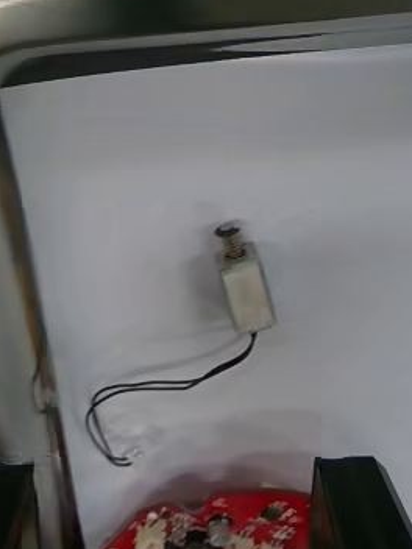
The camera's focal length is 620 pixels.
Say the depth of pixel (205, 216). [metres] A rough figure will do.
0.16m from the camera.
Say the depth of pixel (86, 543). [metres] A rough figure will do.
0.20m from the camera.
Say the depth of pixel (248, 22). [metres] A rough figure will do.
0.11m from the camera.
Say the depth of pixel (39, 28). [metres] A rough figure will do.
0.10m from the camera.
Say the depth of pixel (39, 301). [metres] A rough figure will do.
0.16m from the camera.
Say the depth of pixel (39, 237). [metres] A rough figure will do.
0.15m from the camera.
